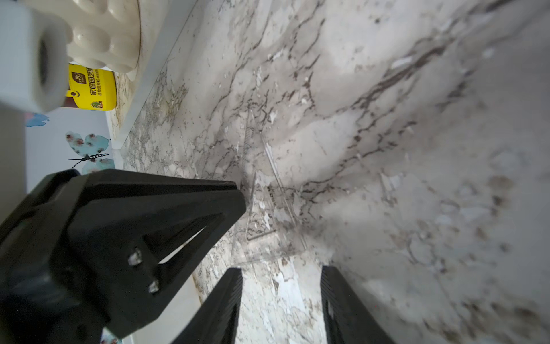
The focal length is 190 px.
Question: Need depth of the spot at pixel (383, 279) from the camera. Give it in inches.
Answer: 3.1 inches.

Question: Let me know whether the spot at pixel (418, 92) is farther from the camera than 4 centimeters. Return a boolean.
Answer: True

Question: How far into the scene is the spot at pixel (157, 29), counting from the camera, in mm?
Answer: 175 millimeters.

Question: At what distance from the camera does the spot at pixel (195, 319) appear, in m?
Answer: 0.062 meters.

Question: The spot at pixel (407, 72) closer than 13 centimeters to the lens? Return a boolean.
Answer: True

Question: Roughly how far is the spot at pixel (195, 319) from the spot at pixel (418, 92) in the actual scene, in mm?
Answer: 102 millimeters.

